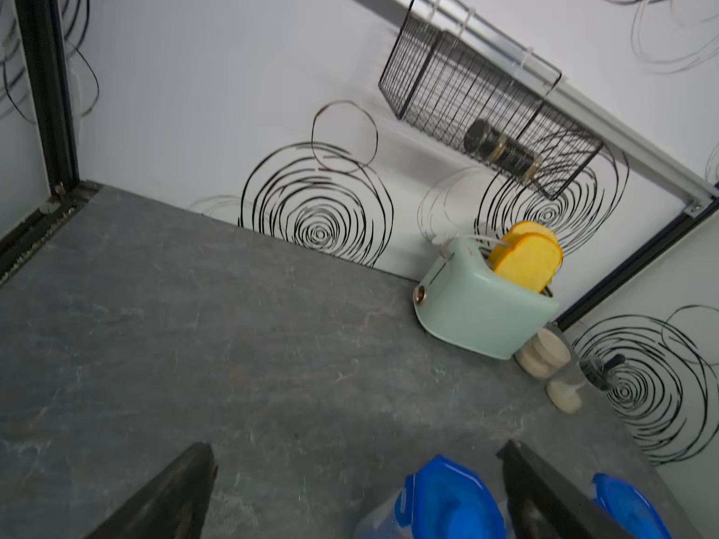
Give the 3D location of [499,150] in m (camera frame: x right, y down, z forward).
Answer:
(0.180, -0.144, 0.410)

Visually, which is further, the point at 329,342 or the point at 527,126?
the point at 527,126

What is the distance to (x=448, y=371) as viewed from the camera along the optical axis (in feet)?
1.862

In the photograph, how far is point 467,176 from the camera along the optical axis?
63.2 centimetres

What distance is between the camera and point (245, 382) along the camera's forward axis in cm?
38.9

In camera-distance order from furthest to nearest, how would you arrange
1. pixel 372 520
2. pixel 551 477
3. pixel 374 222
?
pixel 374 222 → pixel 372 520 → pixel 551 477

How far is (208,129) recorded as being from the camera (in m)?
0.519

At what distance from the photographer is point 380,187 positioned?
62.2cm

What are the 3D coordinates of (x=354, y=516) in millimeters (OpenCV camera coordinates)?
(-5, 256, 339)

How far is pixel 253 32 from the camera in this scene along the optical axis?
0.452 meters

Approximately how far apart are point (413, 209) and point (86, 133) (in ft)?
1.913

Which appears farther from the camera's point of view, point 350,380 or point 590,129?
point 590,129

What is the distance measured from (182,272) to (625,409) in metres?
0.996

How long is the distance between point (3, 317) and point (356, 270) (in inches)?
19.73

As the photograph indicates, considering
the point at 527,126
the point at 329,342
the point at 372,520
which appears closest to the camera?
the point at 372,520

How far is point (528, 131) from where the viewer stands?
1.878ft

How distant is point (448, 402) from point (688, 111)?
648 mm

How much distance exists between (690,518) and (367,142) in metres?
0.922

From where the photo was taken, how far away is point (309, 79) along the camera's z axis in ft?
1.628

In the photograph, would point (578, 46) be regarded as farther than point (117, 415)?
Yes

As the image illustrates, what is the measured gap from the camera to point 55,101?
17.11 inches

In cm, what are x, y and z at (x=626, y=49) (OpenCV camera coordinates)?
(41.7, -32.4, 50.2)

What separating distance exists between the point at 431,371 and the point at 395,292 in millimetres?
174
